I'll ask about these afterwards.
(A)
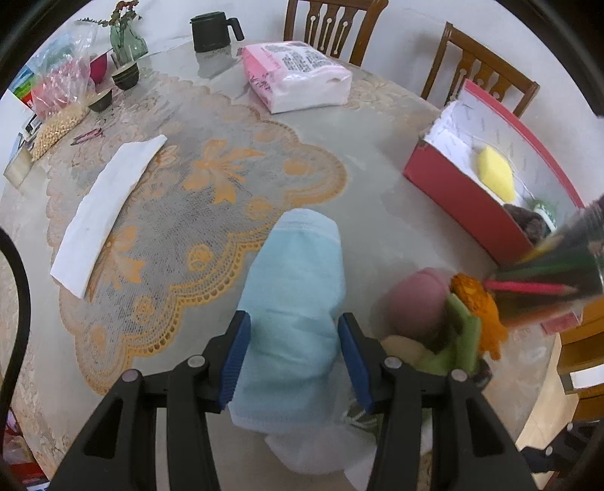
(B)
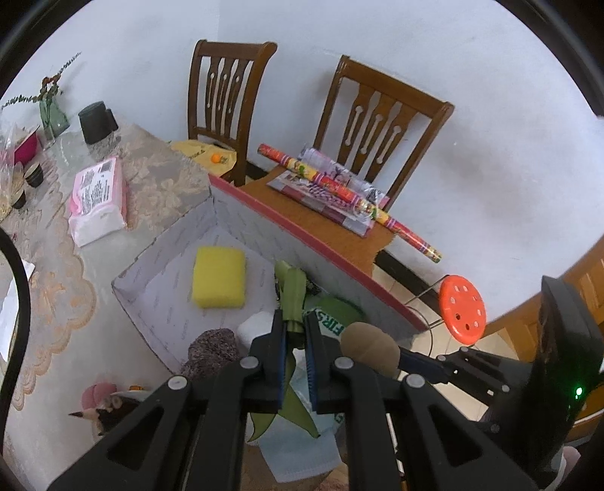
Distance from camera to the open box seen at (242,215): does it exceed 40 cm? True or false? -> False.
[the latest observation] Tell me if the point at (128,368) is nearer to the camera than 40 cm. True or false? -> True.
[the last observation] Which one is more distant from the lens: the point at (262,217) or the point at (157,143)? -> Comparing the point at (262,217) with the point at (157,143), the object at greater depth is the point at (157,143).
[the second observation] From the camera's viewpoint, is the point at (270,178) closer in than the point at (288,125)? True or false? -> True.
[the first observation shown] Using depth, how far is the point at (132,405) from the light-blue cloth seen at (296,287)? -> The point at (132,405) and the light-blue cloth seen at (296,287) sit about 9.5 cm from each other.
